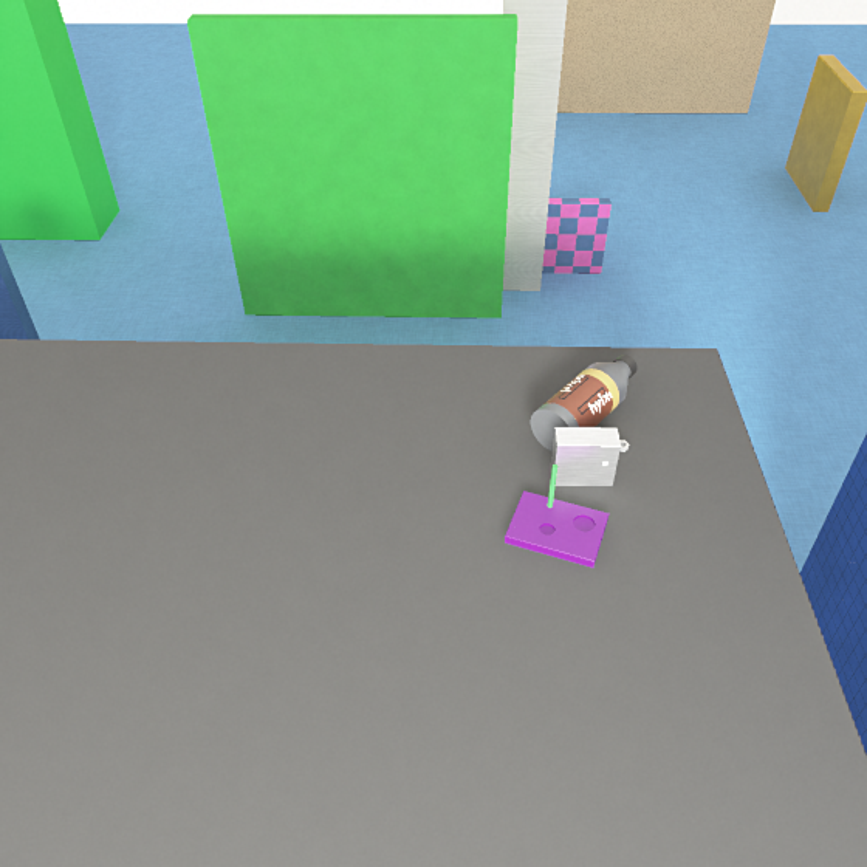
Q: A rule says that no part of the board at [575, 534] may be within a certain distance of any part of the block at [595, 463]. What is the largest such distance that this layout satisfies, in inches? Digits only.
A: 1.1
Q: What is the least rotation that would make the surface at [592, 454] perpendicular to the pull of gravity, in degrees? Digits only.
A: 89
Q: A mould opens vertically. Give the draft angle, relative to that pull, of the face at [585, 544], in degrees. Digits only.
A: 90
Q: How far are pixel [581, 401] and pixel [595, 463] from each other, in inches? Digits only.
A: 3.3
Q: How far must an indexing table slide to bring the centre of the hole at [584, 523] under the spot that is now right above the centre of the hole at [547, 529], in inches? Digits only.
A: 1.6
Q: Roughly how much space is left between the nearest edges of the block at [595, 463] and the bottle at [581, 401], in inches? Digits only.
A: 0.4
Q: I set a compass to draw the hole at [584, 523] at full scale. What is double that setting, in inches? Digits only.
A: 0.9
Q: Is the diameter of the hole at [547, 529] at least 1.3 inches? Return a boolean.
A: false
